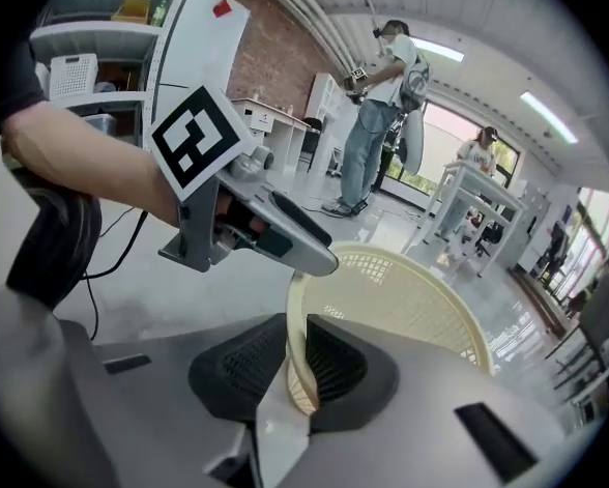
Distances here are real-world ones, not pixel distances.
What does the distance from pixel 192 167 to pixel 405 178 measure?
4437 millimetres

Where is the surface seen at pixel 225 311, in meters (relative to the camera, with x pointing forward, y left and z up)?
(0.345, 0.195, -0.168)

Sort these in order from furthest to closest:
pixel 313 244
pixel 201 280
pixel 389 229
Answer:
pixel 389 229 > pixel 201 280 > pixel 313 244

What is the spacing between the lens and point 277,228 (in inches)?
5.17

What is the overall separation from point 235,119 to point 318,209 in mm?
1073

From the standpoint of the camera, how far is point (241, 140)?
0.302ft

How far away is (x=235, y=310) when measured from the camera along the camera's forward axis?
0.36 m

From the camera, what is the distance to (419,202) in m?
3.17

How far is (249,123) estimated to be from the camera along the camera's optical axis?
3.960 ft

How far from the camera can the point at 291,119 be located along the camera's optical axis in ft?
5.54

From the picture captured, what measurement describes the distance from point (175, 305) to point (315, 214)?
0.90 meters

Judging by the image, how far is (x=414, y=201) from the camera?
3.24 metres

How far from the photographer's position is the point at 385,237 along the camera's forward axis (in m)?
1.06

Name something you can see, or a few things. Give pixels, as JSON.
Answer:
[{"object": "wastebasket", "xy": [416, 303]}]

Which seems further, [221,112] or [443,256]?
[443,256]

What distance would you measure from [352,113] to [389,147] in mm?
1465

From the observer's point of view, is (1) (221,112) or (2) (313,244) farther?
(2) (313,244)

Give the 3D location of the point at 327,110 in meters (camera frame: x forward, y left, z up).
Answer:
(2.568, -0.492, 2.681)
